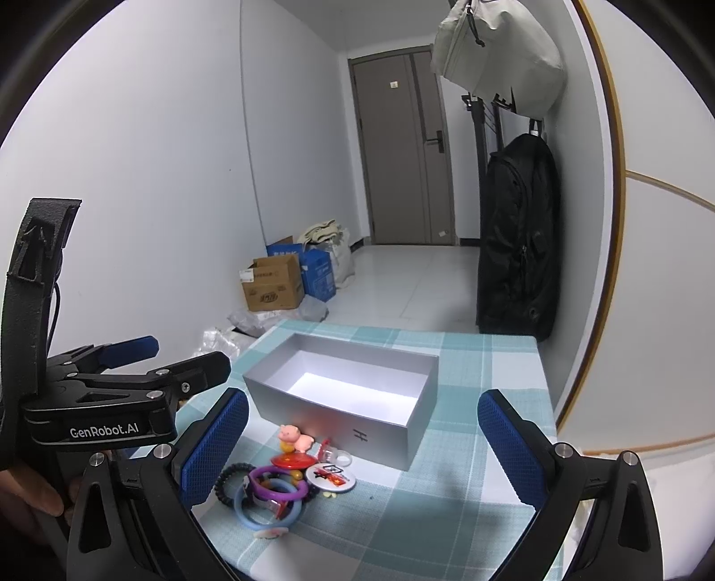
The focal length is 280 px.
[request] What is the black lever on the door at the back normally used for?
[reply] Opening the door
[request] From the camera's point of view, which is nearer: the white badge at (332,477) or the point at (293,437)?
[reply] That would be the white badge.
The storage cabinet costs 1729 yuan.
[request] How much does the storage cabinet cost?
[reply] 1729 yuan
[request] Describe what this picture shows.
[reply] A gripper with blue pads reaches over a table with a checked cloth, where an open grey box sits beside a pile of small colourful trinkets, with a door, bags and cardboard boxes in the background.
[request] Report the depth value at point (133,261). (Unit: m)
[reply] The depth is 0.742 metres.
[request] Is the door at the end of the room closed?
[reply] Yes, it is closed.
